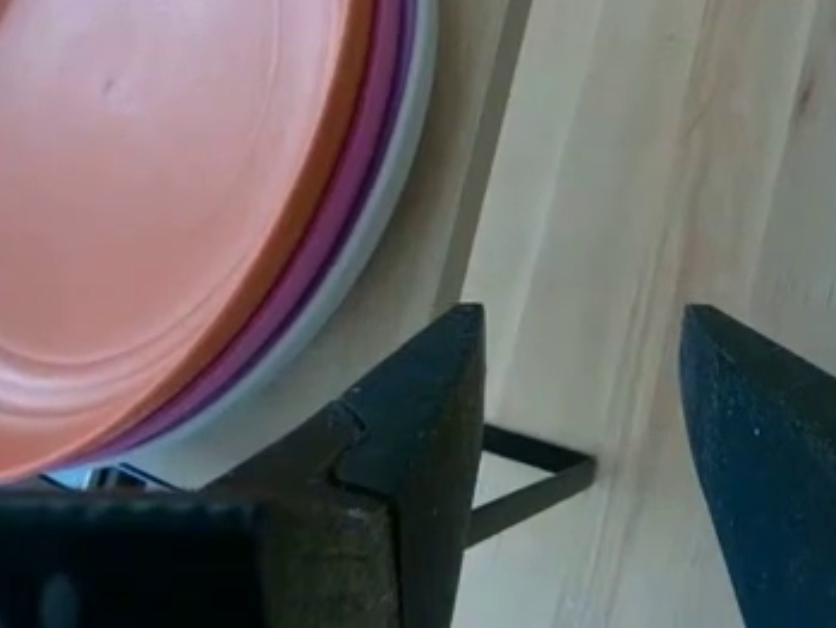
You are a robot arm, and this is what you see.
What's the offset between my fingertips and the round terracotta plate at pixel (77, 70), per axis of my own frame?
A) left by 5.3 inches, up by 0.7 inches, forward by 4.6 inches
B) right by 5.3 inches, up by 0.7 inches, forward by 4.6 inches
Answer:
A)
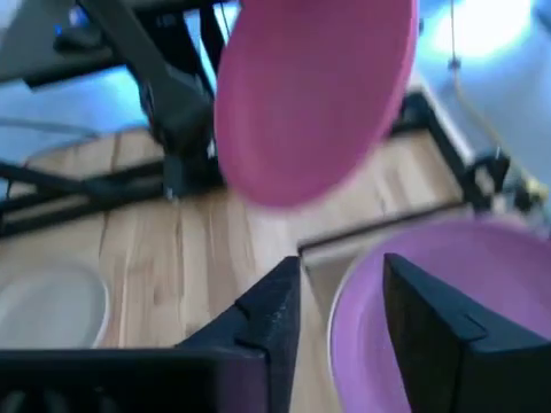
What's the offset between my fingertips and the purple plate at pixel (519, 271), per axis of my own frame?
A) right by 6.1 inches, down by 3.7 inches, forward by 6.3 inches
B) left by 6.1 inches, up by 3.7 inches, forward by 6.3 inches
C) left by 6.1 inches, down by 3.7 inches, forward by 6.3 inches
D) right by 6.1 inches, up by 3.7 inches, forward by 6.3 inches
Answer:
A)
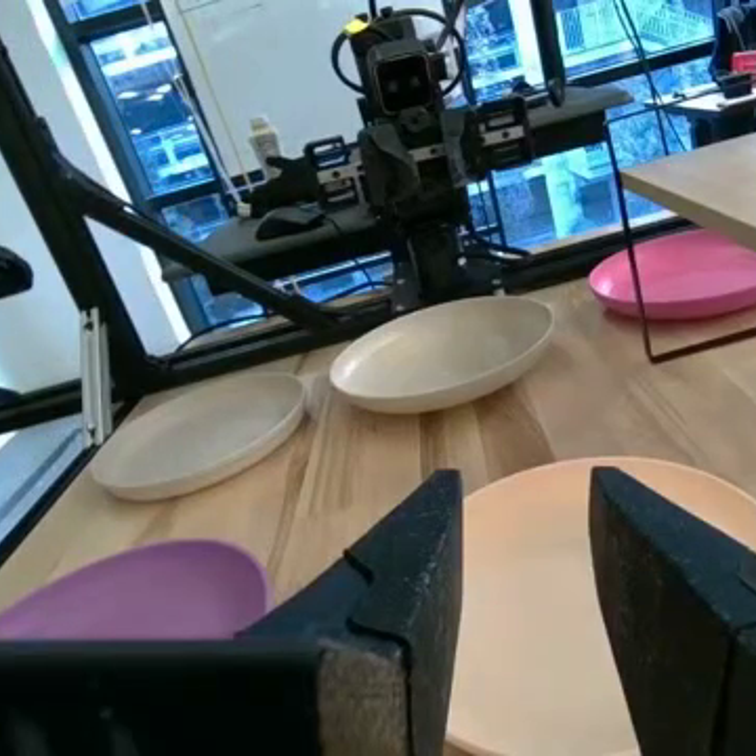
What's the offset between my fingertips and the round terracotta plate at pixel (538, 696), per axis of my own frame?
A) right by 0.8 inches, up by 6.5 inches, forward by 4.8 inches
B) right by 0.8 inches, down by 6.5 inches, forward by 4.8 inches
Answer:
B)
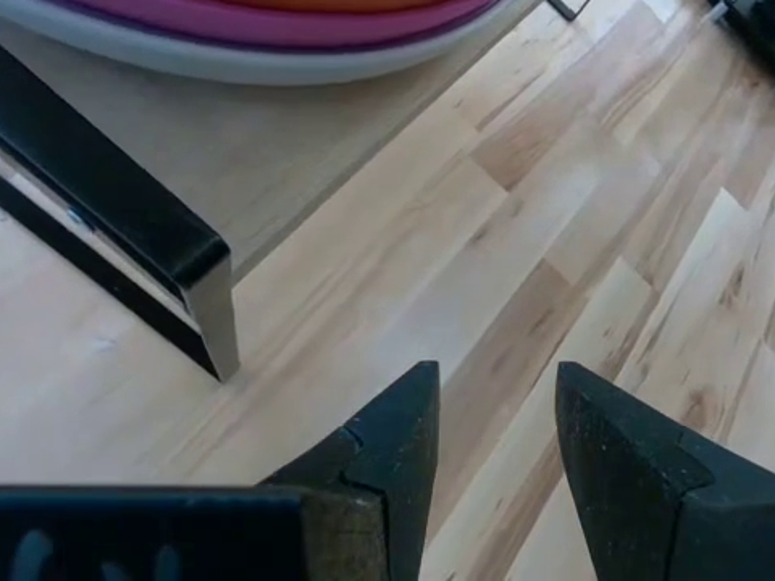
What's the offset between my fingertips and the pink plate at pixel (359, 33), per axis of my own frame?
A) right by 1.3 inches, up by 2.8 inches, forward by 1.3 inches
B) left by 1.3 inches, up by 2.8 inches, forward by 1.3 inches
C) left by 1.3 inches, down by 2.8 inches, forward by 1.3 inches
D) right by 1.3 inches, down by 2.8 inches, forward by 1.3 inches
Answer:
B)
